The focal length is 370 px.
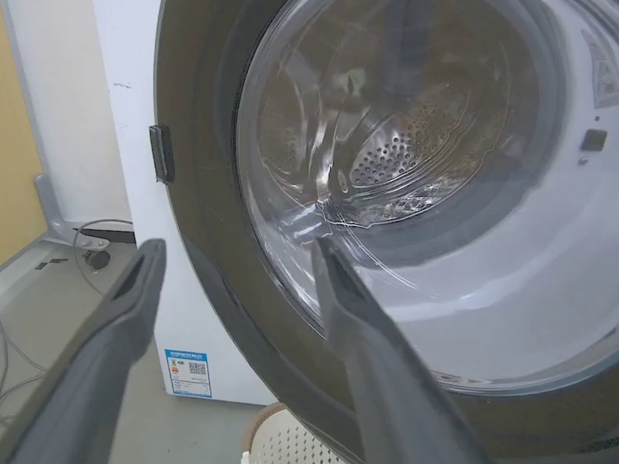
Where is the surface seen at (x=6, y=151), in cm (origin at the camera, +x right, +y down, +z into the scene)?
(-76.0, -20.4, 80.2)

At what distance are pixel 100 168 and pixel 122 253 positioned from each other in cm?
25.4

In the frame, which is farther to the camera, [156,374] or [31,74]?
[31,74]

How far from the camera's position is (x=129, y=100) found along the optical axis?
0.367 metres

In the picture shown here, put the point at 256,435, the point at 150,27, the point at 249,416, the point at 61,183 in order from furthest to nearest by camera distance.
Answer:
1. the point at 61,183
2. the point at 249,416
3. the point at 256,435
4. the point at 150,27

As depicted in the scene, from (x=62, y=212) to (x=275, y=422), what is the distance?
958 millimetres

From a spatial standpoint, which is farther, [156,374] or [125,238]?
[125,238]

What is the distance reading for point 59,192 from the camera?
1000mm

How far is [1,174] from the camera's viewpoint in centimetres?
79.5

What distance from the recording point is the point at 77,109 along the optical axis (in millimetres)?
882

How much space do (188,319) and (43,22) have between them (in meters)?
0.832

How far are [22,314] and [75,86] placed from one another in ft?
1.956

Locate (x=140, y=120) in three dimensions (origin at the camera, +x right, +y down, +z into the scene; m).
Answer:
(-0.185, -0.122, 0.377)

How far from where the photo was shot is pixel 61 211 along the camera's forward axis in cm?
103.0

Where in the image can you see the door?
[445,191]

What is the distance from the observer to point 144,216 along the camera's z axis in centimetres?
43.6

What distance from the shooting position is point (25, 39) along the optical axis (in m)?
0.791

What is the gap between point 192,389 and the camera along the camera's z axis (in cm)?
60.0
